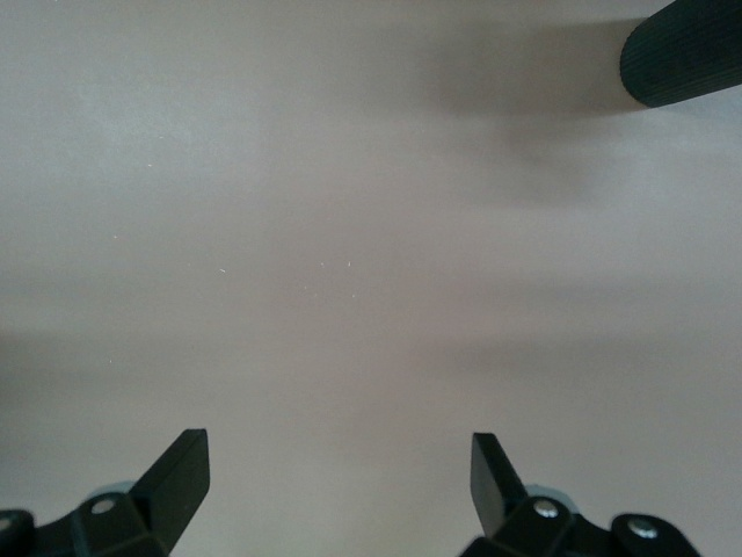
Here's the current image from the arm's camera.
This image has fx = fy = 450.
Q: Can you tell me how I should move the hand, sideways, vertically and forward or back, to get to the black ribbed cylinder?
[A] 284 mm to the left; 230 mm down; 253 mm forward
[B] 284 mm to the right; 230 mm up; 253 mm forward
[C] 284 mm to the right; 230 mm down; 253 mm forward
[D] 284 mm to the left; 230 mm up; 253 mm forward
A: B
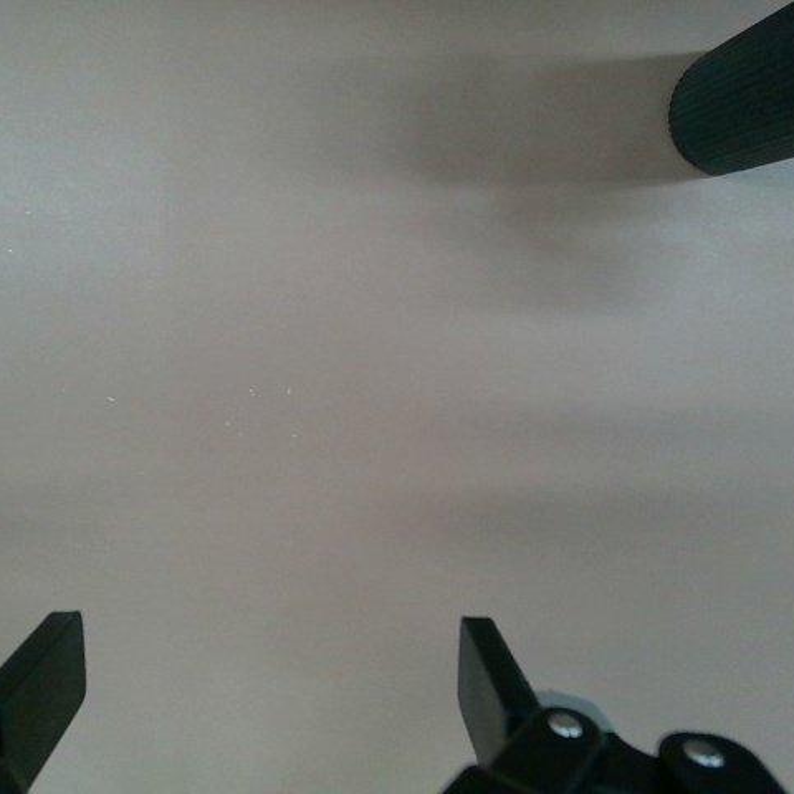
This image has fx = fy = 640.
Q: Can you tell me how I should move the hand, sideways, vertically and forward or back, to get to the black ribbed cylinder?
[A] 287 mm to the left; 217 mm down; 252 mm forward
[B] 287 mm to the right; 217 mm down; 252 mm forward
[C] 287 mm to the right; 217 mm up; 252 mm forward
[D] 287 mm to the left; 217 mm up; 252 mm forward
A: C
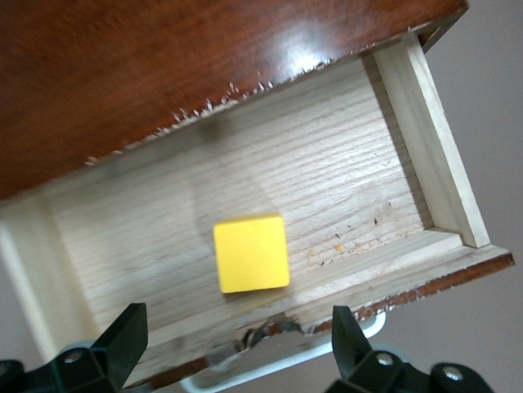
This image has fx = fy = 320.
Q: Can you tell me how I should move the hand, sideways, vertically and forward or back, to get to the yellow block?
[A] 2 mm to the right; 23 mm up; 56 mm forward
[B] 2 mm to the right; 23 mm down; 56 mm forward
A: A
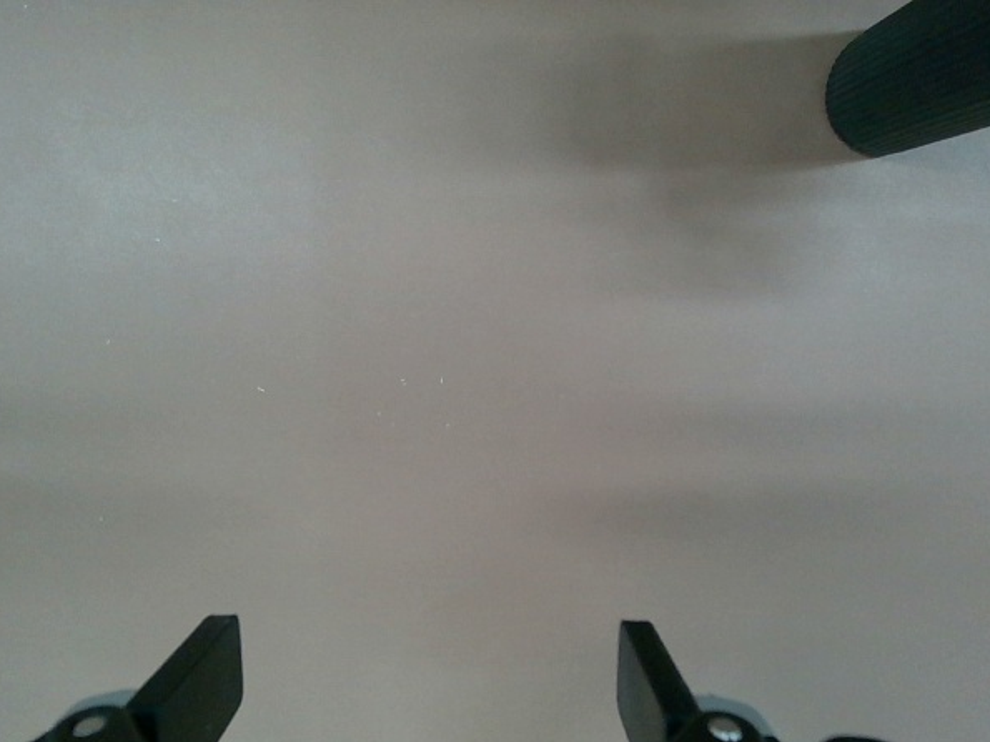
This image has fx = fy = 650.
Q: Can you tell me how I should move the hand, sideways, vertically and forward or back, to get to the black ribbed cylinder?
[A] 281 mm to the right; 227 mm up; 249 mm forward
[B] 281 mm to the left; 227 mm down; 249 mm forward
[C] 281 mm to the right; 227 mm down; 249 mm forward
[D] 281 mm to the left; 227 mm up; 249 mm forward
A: A
